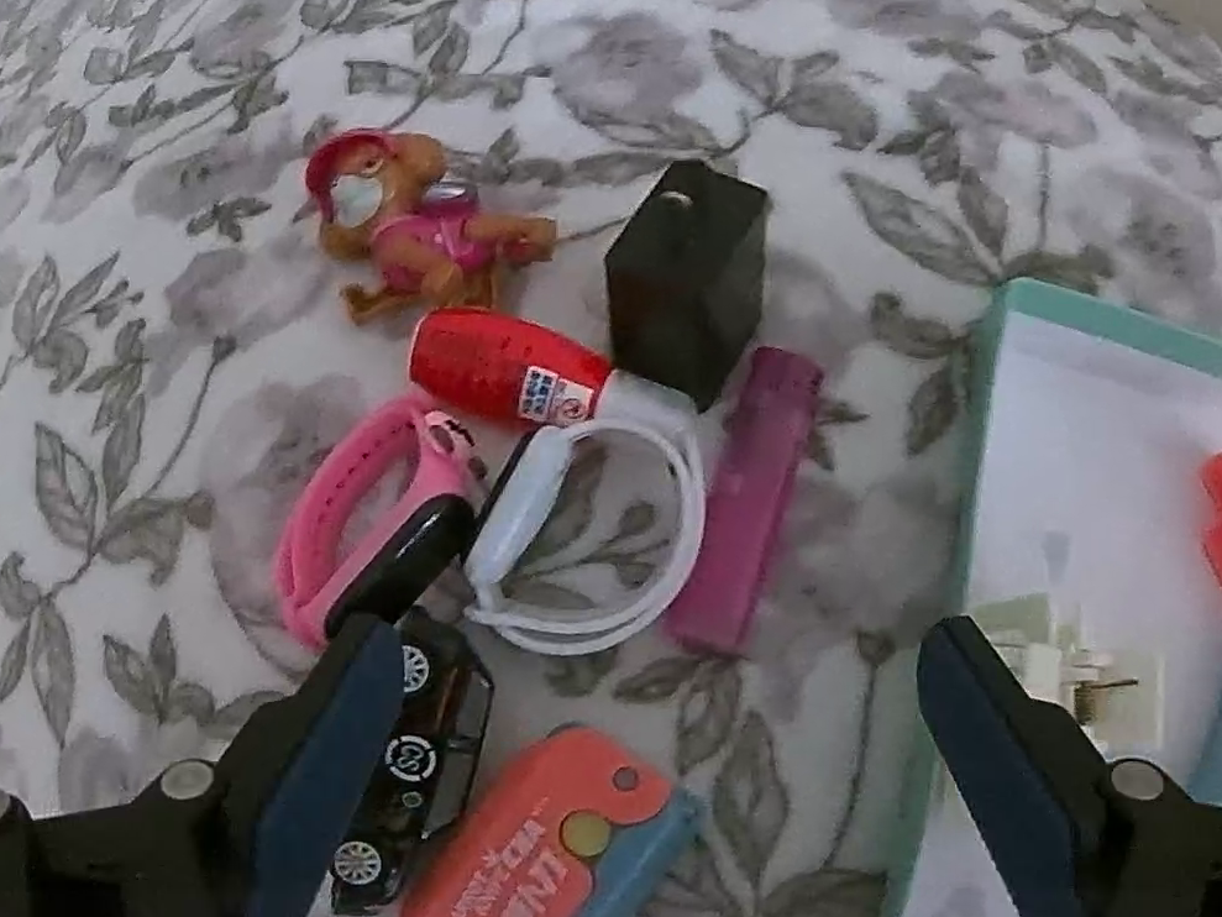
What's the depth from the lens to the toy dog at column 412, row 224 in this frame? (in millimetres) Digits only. 205
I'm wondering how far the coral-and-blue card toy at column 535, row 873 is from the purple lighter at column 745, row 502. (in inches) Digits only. 3.9
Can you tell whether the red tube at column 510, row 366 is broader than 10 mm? yes
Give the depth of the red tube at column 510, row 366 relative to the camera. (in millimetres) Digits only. 186
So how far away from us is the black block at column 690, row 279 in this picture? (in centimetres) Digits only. 16.4
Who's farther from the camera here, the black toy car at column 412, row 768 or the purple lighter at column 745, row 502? purple lighter
